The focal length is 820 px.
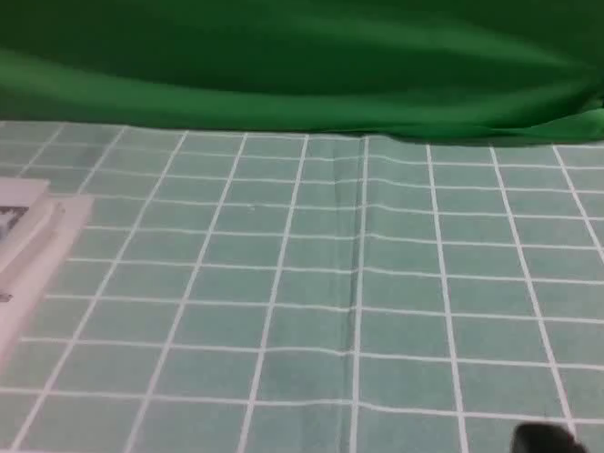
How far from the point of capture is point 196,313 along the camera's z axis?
437mm

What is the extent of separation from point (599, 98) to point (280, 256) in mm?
297

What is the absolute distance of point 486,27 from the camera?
23.97 inches

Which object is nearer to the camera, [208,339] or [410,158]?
[208,339]

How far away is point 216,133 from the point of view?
2.091 feet

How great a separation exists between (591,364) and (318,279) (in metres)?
0.153

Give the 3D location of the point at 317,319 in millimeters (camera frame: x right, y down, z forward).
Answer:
(8, 49, 432)

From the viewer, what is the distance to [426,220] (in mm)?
523

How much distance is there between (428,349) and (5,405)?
0.202m

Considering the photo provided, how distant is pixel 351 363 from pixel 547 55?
32.6cm

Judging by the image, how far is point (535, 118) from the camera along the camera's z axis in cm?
63.1

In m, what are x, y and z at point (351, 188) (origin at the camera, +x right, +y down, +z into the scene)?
(0.034, -0.026, 0.559)

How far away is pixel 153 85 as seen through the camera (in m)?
0.653

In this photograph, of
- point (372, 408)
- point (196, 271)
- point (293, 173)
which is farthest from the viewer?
point (293, 173)

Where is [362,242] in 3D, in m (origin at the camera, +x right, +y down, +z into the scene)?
(0.037, 0.010, 0.499)

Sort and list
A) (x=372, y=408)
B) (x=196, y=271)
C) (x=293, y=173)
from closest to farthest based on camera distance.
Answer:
1. (x=372, y=408)
2. (x=196, y=271)
3. (x=293, y=173)

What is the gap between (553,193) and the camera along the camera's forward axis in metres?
0.556

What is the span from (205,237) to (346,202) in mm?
98

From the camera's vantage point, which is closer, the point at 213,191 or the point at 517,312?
the point at 517,312

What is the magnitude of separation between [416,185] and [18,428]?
0.308m

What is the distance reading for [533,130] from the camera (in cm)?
62.8

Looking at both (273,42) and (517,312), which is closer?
(517,312)

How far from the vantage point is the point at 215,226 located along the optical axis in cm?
51.6
